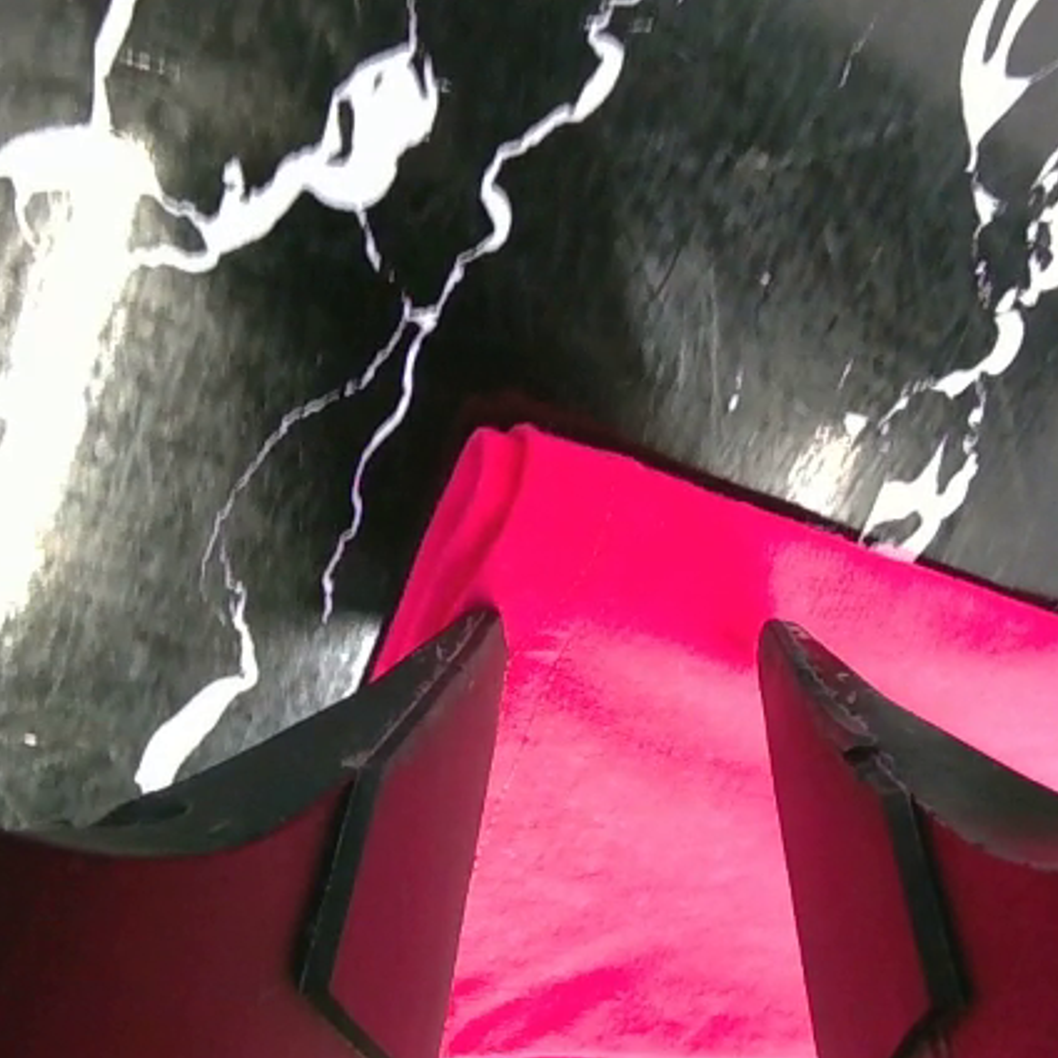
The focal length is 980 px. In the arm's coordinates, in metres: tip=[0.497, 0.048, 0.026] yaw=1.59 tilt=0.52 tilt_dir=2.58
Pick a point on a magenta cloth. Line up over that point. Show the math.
Magenta cloth: at (630, 951)
Where the gripper would land: (613, 616)
Gap right in the image ≈ 0.004 m
Gap up in the image ≈ -0.077 m
Image right, in the arm's axes = (cos(yaw), sin(yaw)) = (cos(1.59), sin(1.59)) = (-0.019, 1.000)
Image up, in the arm's axes = (-sin(yaw), cos(yaw)) = (-1.000, -0.019)
Move = gap right × image right + gap up × image up = 0.004 × (-0.019, 1.000) + (-0.077) × (-1.000, -0.019) = (0.077, 0.005) m
Goal = tip + move = (0.497, 0.048) + (0.077, 0.005) = (0.574, 0.053) m
Distance to move = √(0.077² + 0.005²) = 0.077 m
Lined up to begin with (within 0.02 m)? 0.077 ≥ 0.02, so no
